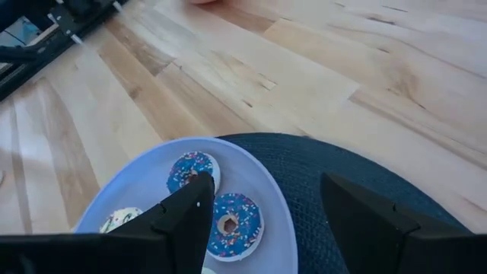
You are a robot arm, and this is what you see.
Input: Which vertical image direction should the gripper follow to keep its distance from the small donut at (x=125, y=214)?
Output: Up
Input: In the camera image, which side of the lavender plate at (x=135, y=189) is the gripper on: left or right?
Output: Right
Input: right or left: which way should the small donut be moved, in this photo, to come into line with the gripper?
Output: Right
